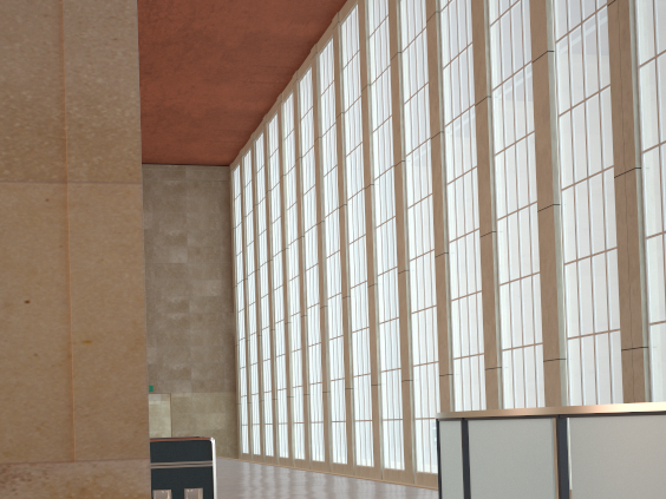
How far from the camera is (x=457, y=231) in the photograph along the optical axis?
29934mm

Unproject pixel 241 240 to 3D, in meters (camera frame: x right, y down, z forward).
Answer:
(-5.32, -0.53, 61.17)

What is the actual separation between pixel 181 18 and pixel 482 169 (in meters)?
17.8

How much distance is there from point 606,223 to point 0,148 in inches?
654

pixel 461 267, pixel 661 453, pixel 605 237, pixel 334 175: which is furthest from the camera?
pixel 334 175

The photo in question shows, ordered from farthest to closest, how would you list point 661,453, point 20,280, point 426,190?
point 426,190 > point 661,453 > point 20,280

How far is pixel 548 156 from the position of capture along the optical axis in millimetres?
24525

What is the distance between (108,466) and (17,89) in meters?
2.86

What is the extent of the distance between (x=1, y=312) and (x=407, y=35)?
2798 cm

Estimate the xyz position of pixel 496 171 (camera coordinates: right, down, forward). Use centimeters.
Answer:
(419, -196, 2757)

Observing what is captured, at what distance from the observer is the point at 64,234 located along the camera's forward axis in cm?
776

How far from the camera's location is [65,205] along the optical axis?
25.6 ft

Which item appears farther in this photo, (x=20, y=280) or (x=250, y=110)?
(x=250, y=110)

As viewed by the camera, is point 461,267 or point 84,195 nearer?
point 84,195

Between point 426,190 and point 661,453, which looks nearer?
point 661,453

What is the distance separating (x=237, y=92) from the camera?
5053 cm

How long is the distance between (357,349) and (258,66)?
1489 cm

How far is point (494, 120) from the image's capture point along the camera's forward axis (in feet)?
91.2

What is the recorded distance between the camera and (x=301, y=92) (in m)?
47.6

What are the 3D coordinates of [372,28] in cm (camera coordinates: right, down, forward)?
(135, -758, 3785)

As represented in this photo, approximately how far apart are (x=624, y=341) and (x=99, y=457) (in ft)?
51.0

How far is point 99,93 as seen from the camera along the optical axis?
798 cm

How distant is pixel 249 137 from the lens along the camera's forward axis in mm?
58167
